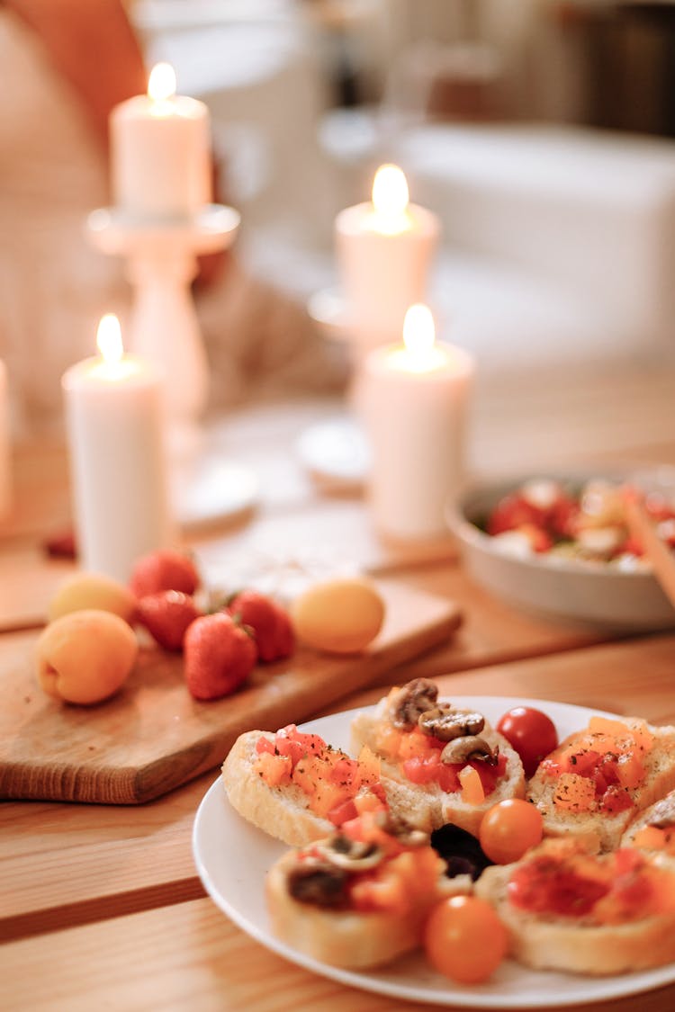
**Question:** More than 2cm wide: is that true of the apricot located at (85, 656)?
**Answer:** Yes.

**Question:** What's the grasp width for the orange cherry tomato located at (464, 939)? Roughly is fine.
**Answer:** About 3cm.

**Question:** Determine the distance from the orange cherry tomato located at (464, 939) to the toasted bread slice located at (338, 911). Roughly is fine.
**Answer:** About 4cm.

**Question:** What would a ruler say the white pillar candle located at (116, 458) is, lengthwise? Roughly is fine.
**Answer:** About 15cm.

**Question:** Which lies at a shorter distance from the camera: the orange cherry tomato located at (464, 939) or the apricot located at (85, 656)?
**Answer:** The orange cherry tomato.

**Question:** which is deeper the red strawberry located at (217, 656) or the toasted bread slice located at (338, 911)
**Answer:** The red strawberry.

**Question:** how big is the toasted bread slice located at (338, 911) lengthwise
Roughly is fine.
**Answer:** About 7cm.

